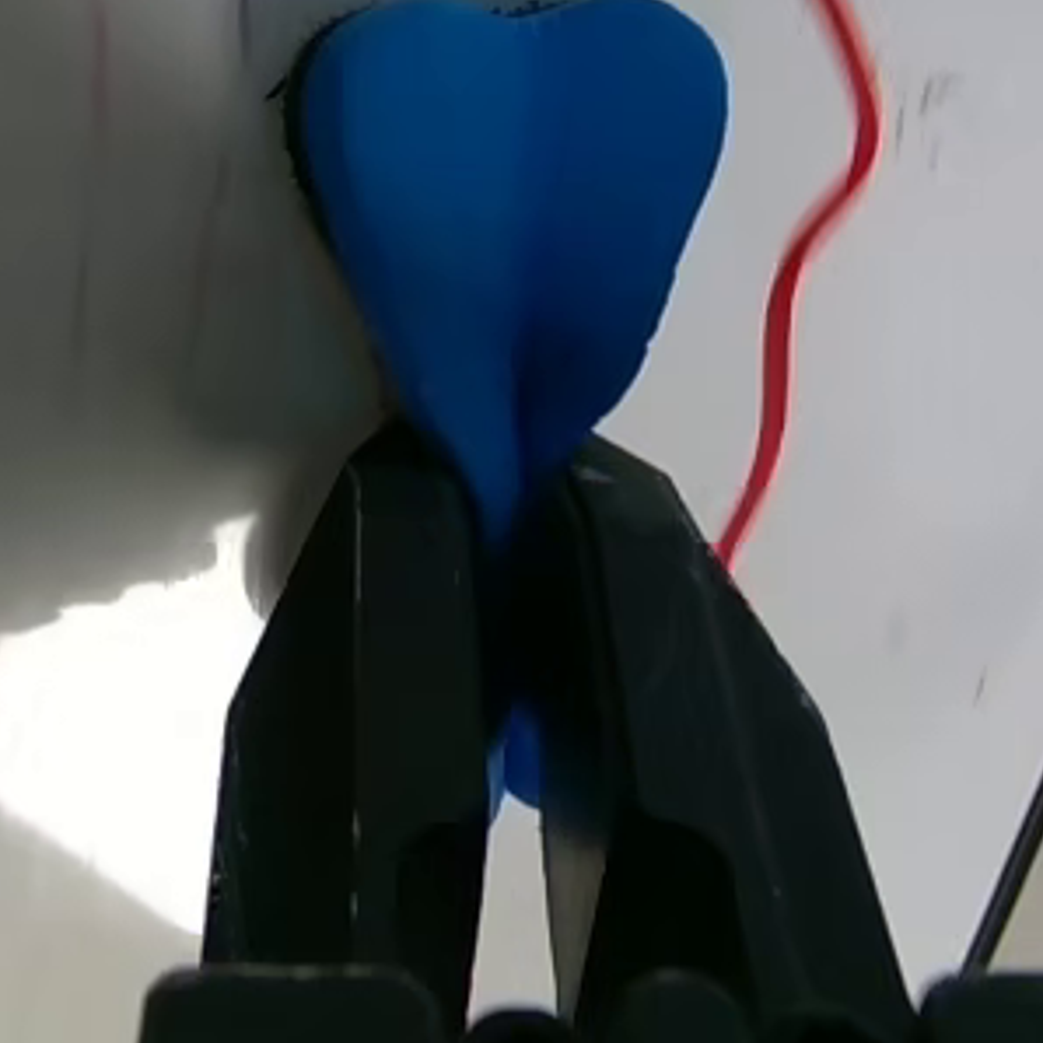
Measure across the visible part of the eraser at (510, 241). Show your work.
Physical size ≈ 3.3 cm
Edge pixels: (358, 310), (722, 148)
Size in the image = √((722 − 358)² + (310 − 148)²) = 398 px
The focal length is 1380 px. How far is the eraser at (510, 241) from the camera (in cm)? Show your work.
Depth = focal length × physical size ÷ size in the image = 1380 × 3.3 ÷ 398 = 11.4 cm
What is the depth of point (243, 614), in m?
0.137
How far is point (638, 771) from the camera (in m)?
0.082
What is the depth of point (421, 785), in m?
0.082
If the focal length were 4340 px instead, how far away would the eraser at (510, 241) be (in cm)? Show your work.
Depth = focal length × physical size ÷ size in the image = 4340 × 3.3 ÷ 398 = 36.0 cm
